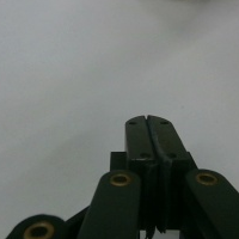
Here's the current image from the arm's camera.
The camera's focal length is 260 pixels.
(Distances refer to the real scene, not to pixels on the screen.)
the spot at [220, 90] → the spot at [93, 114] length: 8.3 cm.
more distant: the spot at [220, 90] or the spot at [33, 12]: The spot at [33, 12].
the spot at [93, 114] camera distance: 16.6 cm.
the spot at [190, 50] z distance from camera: 18.2 cm.
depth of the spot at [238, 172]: 14.3 cm.
